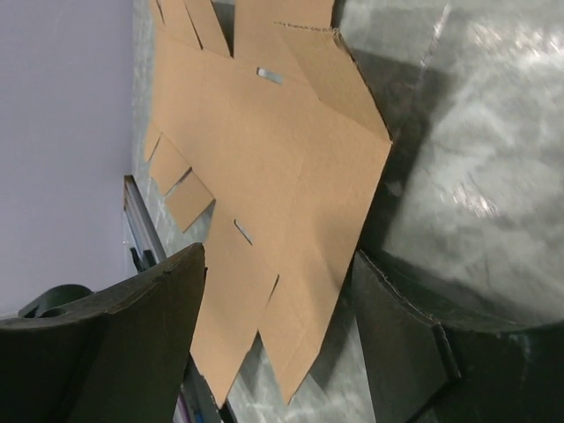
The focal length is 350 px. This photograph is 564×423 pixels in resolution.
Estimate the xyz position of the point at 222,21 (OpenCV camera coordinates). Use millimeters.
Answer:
(-47, -133, 243)

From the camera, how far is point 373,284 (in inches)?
4.14

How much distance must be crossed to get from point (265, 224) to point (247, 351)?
0.304 feet

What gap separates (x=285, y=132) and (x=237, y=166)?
63 millimetres

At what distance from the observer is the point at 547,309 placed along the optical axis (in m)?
0.093

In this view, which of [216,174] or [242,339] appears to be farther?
[216,174]

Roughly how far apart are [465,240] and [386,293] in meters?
0.038

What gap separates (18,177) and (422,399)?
674 mm

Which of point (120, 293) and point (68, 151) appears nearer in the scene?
point (120, 293)

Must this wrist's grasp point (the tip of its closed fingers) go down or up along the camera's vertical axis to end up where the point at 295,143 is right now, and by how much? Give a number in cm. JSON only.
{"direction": "up", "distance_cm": 5.3}

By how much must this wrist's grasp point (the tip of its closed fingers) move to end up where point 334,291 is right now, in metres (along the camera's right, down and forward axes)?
(0.026, 0.019, 0.008)

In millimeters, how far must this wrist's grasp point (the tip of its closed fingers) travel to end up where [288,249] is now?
46

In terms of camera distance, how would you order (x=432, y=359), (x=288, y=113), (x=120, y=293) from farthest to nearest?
(x=288, y=113) > (x=120, y=293) > (x=432, y=359)

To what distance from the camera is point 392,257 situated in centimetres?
13.6

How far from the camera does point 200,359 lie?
0.295m

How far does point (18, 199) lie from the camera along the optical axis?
56.9cm

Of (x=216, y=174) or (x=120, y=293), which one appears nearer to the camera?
(x=120, y=293)

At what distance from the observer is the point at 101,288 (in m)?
0.748

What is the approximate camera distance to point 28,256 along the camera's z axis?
24.76 inches

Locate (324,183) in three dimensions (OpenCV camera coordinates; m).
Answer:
(0.017, -0.012, 0.162)

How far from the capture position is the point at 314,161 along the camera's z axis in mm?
169

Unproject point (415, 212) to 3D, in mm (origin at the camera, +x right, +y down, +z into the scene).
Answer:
(46, 1, 125)

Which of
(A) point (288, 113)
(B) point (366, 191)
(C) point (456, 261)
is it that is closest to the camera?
(C) point (456, 261)

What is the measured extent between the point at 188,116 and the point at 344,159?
21.7 cm

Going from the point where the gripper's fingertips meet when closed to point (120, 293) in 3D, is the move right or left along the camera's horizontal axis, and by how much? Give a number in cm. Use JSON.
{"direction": "left", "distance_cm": 3.9}

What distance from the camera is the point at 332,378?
175 millimetres
